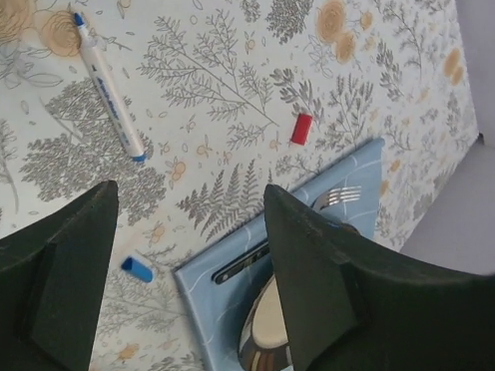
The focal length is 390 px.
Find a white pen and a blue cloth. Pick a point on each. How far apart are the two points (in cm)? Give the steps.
White pen: at (93, 57), depth ≈ 24.3 cm
Blue cloth: at (219, 307), depth ≈ 42.6 cm
Difference across the image ≈ 24.9 cm
Depth difference = 42.6 - 24.3 = 18.3 cm
Straight-line distance = √(difference across the image² + depth difference²) = √(24.9² + 18.3²) = 30.9 cm
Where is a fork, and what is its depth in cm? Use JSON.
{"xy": [338, 194], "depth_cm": 47.4}
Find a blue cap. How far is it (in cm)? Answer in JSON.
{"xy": [131, 264], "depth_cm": 32.5}
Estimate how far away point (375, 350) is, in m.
0.062
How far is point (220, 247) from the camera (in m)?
0.385
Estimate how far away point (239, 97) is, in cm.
33.6
